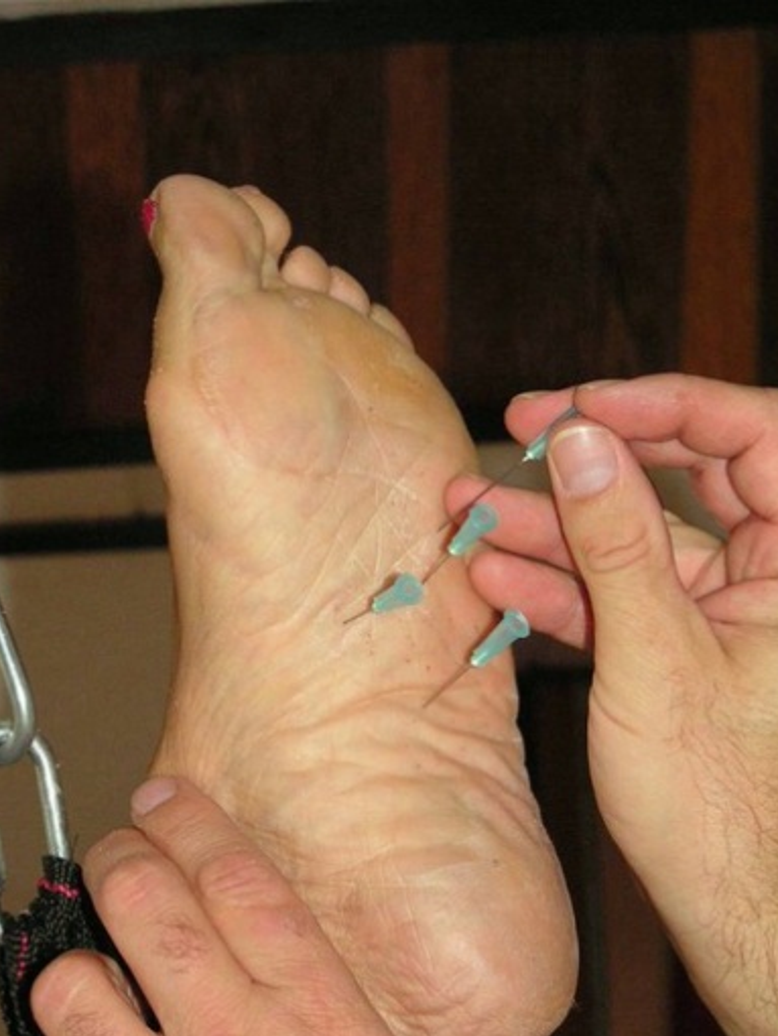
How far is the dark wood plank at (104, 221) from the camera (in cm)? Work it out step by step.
Opposite edges: (99, 62), (122, 423)
True size ≈ 13.8 cm
Size in pixels = √((122 − 99)² + (423 − 62)²) = 362 px
Focal length ≈ 2870 px
Distance from the camera = focal length × true size / size in pixels = 2870 × 13.8 / 362 = 109.4 cm
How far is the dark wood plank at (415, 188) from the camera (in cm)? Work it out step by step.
Opposite edges: (421, 44), (421, 354)
True size ≈ 11.8 cm
Size in pixels = 354 − 44 = 310 px
Distance from the camera = focal length × true size / size in pixels = 2870 × 11.8 / 310 = 109.2 cm
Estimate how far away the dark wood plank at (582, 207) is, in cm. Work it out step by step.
Opposite edges: (504, 41), (500, 424)
True size ≈ 14.7 cm
Size in pixels = √((504 − 500)² + (424 − 41)²) = 383 px
Distance from the camera = focal length × true size / size in pixels = 2870 × 14.7 / 383 = 110.2 cm
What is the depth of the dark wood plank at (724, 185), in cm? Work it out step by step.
Opposite edges: (722, 32), (718, 377)
True size ≈ 13.3 cm
Size in pixels = √((722 − 718)² + (377 − 32)²) = 345 px
Distance from the camera = focal length × true size / size in pixels = 2870 × 13.3 / 345 = 110.6 cm
